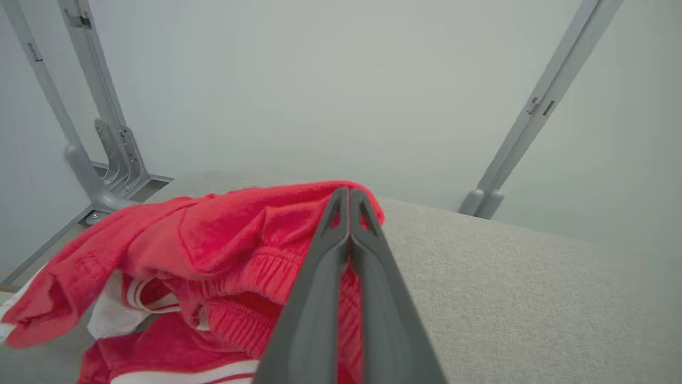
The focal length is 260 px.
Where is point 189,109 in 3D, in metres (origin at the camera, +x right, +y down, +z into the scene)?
(-0.286, -0.146, 0.490)

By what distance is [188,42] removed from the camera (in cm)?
41.1

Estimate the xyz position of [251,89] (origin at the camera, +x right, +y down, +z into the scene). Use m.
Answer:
(-0.158, -0.173, 0.468)

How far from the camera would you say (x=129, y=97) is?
1.555ft

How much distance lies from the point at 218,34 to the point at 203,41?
2.7 cm

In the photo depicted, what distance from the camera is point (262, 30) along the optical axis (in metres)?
0.417

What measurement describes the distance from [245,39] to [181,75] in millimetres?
135

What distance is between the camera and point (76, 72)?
429 millimetres

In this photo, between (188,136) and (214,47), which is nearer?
(214,47)

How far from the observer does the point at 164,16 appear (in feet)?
1.262

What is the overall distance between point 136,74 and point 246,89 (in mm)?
195

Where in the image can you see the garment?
(229, 235)

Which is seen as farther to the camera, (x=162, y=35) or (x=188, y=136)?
(x=188, y=136)

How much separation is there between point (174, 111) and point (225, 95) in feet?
0.372

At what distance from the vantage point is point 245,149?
0.548m

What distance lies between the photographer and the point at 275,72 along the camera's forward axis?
1.487ft

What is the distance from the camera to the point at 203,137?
53.2cm
